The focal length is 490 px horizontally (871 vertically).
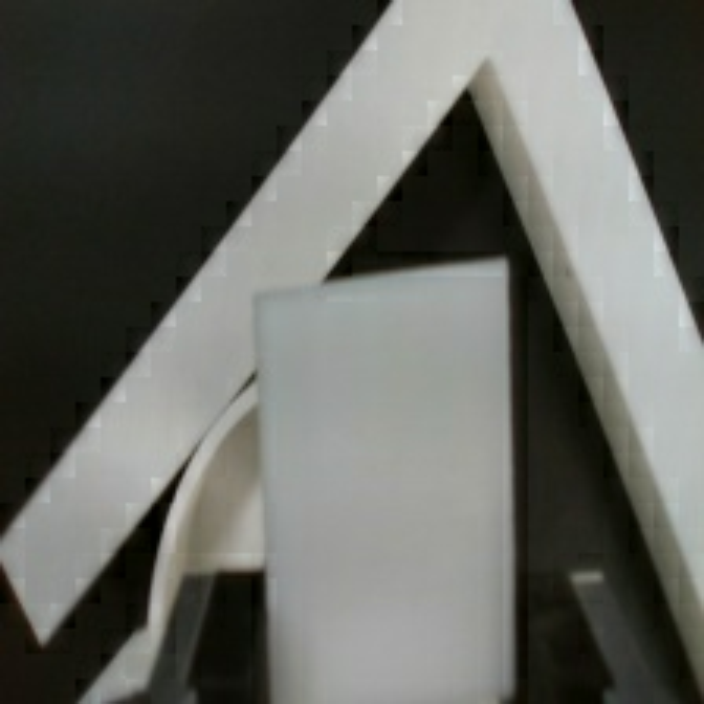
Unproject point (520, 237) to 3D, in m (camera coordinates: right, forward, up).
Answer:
(0.051, 0.154, 0.019)

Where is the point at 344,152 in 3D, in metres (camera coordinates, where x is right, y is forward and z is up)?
(-0.003, 0.125, 0.027)

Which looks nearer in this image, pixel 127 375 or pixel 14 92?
pixel 127 375

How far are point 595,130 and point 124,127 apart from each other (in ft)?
0.442

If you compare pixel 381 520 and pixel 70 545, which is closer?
pixel 381 520

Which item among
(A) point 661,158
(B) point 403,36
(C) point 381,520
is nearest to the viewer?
(C) point 381,520

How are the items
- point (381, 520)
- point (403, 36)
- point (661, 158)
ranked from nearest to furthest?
1. point (381, 520)
2. point (403, 36)
3. point (661, 158)

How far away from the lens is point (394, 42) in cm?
12.2

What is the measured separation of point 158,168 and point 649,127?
15.0 cm

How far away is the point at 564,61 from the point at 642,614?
0.353ft

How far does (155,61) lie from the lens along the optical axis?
0.502 ft

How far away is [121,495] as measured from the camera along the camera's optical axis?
0.134 meters

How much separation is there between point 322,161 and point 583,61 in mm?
65

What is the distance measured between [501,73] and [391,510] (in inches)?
2.98

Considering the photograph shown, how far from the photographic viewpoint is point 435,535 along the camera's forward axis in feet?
0.247

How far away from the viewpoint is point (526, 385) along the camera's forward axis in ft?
0.520

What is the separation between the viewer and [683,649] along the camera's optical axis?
0.163m

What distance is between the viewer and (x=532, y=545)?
0.163 metres

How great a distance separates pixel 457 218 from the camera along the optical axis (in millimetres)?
155

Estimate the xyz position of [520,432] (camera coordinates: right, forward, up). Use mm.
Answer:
(52, 160, -15)

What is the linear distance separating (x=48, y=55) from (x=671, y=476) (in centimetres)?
19.1

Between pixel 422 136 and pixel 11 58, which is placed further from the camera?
pixel 11 58

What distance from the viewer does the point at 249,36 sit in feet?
0.497
